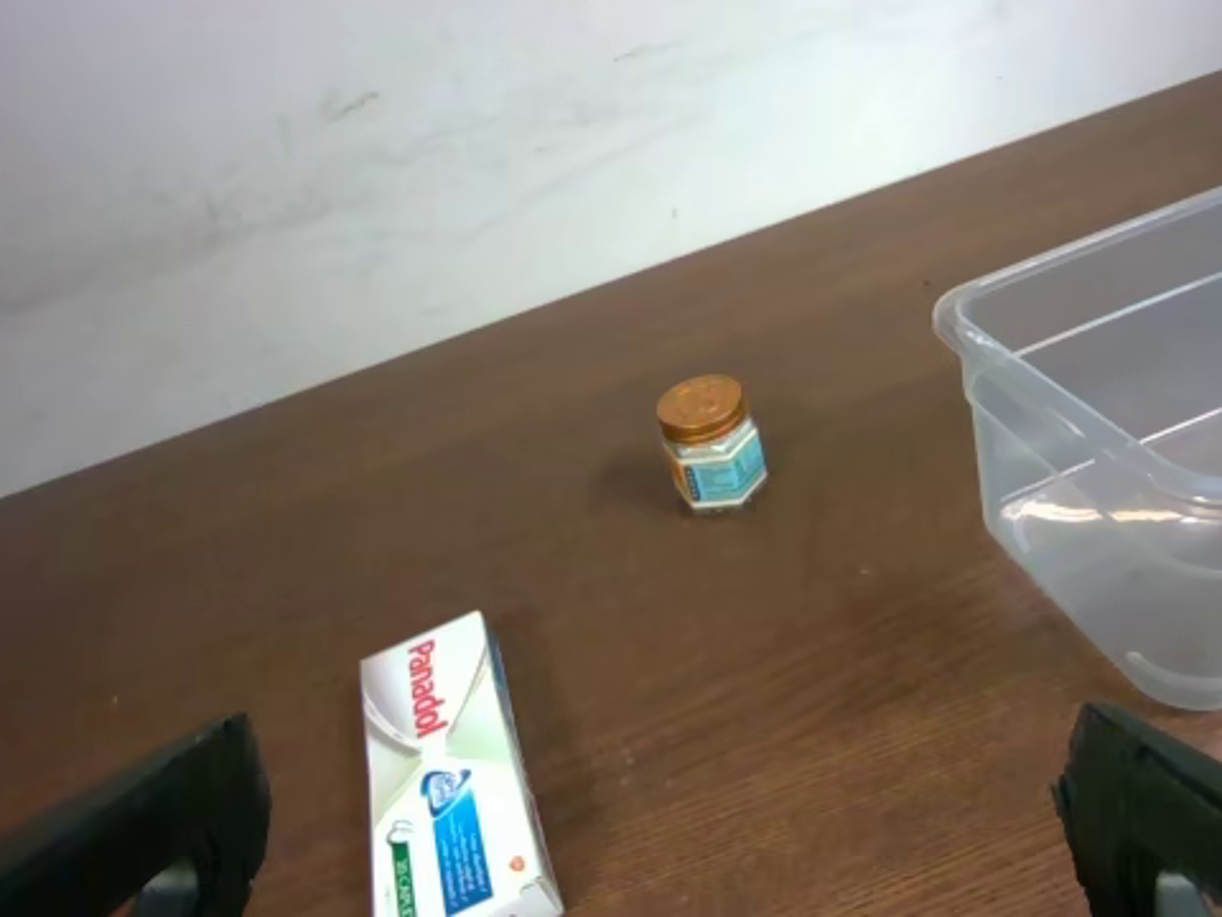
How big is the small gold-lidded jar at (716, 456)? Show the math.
Physical size ≈ 6.0 cm
Edge pixels: (693, 381), (732, 508)
Size in pixels = sqrt((732 - 693)^2 + (508 - 381)^2) = 133 px
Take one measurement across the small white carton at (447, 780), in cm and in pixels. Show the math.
Physical size ≈ 5.1 cm
Edge pixels: (373, 799), (521, 762)
Size in pixels = sqrt((521 - 373)^2 + (799 - 762)^2) = 153 px
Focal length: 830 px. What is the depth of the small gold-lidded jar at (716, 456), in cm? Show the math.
Distance = focal length * physical size / size in pixels = 830 * 6.0 / 133 = 37.4 cm
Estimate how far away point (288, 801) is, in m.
0.311
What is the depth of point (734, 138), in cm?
59.4
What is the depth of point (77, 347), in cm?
56.1
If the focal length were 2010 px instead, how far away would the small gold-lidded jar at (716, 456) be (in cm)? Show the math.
Distance = focal length * physical size / size in pixels = 2010 * 6.0 / 133 = 90.7 cm
